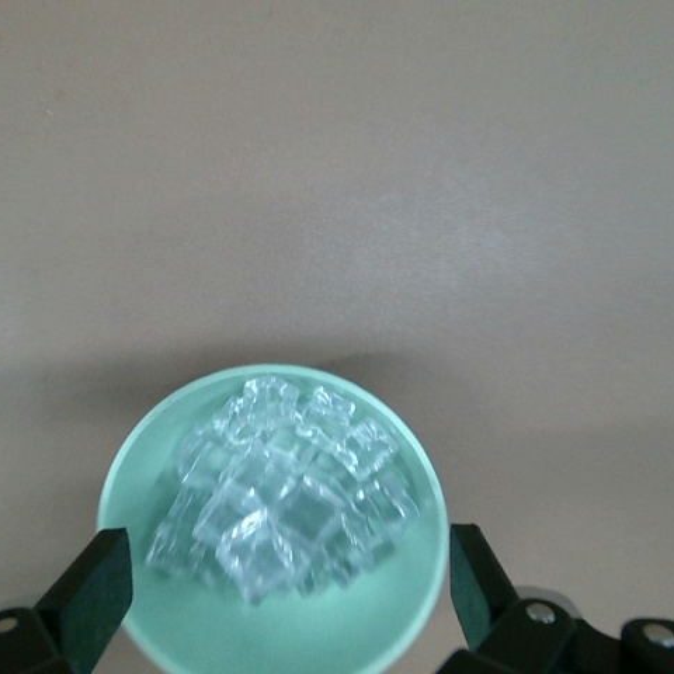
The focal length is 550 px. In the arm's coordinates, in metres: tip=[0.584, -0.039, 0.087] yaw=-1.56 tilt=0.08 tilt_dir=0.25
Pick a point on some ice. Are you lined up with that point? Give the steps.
Ice: at (281, 492)
Where the gripper would land: (302, 475)
Error right in the picture: about -0.009 m
Error up in the picture: about -0.008 m
Picture right, in the arm's axes = (cos(yaw), sin(yaw)) = (cos(-1.56), sin(-1.56)) = (0.011, -1.000)
Picture up, in the arm's axes = (-sin(yaw), cos(yaw)) = (1.000, 0.011)
Move = error right * picture right + error up * picture up = -0.009 * (0.011, -1.000) + (-0.008) * (1.000, 0.011) = (-0.008, 0.009) m
Target = tip + move = (0.584, -0.039) + (-0.008, 0.009) = (0.576, -0.030) m
Length of the move = sqrt((-0.008)^2 + 0.009^2) = 0.012 m
Lined up (within 0.02 m)? 0.012 < 0.02, so yes
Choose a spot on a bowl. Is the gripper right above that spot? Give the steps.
Bowl: at (155, 624)
Where the gripper would land: (302, 475)
Error right in the picture: about -0.060 m
Error up in the picture: about -0.056 m
Picture right, in the arm's axes = (cos(yaw), sin(yaw)) = (cos(-1.56), sin(-1.56)) = (0.011, -1.000)
Picture up, in the arm's axes = (-sin(yaw), cos(yaw)) = (1.000, 0.011)
Move = error right * picture right + error up * picture up = -0.060 * (0.011, -1.000) + (-0.056) * (1.000, 0.011) = (-0.057, 0.059) m
Target = tip + move = (0.584, -0.039) + (-0.057, 0.059) = (0.527, 0.020) m
Length of the move = sqrt((-0.057)^2 + 0.059^2) = 0.082 m
Lined up (within 0.02 m)? 0.082 >= 0.02, so no
